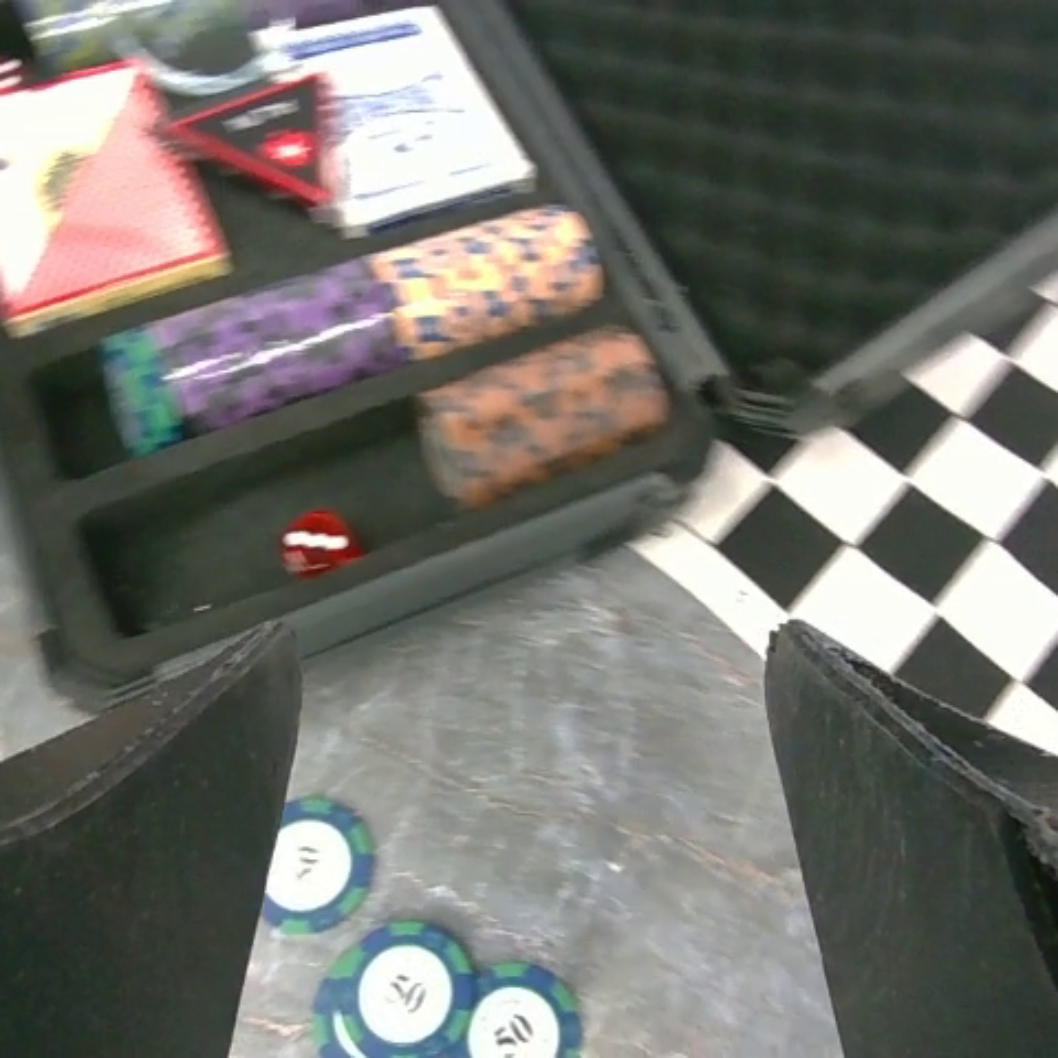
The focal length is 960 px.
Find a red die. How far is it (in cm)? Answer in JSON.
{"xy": [322, 545], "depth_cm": 27.7}
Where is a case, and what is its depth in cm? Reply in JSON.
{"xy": [724, 93], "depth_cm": 33.3}
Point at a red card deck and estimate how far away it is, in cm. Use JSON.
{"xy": [82, 199], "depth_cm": 29.9}
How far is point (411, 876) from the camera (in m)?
0.297
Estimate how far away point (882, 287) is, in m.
0.298
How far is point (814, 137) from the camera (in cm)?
31.6
